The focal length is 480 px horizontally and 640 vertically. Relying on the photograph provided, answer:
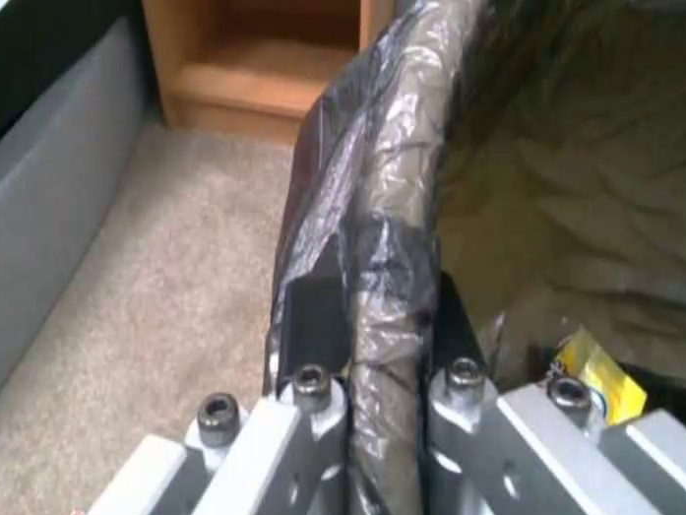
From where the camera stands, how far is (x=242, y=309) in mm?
688

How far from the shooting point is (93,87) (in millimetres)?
697

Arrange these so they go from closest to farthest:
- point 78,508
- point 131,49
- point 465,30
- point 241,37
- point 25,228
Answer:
point 465,30 → point 78,508 → point 25,228 → point 131,49 → point 241,37

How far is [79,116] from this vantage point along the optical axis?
0.668 m

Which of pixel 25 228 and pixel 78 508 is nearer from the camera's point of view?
pixel 78 508

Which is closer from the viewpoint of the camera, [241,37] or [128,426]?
[128,426]

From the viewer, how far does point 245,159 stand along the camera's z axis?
2.878 ft

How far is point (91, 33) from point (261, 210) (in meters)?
0.324

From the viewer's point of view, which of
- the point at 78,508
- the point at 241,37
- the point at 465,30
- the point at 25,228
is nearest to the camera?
the point at 465,30

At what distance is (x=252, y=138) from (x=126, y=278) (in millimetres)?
321

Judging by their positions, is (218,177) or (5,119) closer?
(5,119)

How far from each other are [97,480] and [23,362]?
0.610 ft

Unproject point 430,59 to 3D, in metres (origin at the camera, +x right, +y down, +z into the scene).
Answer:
(0.021, -0.036, 0.118)

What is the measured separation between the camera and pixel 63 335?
64.6 cm

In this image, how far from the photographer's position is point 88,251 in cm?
72.7

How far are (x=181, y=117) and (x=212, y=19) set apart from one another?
195 millimetres

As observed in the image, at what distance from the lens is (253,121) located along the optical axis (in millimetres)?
907

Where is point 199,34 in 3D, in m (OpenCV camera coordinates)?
(-0.295, -0.343, 0.968)

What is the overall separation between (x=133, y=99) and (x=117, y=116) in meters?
0.057

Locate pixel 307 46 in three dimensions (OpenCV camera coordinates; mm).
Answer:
(-75, -330, 995)

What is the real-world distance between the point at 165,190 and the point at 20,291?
0.915ft

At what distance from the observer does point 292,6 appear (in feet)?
3.519

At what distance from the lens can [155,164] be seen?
0.857 metres
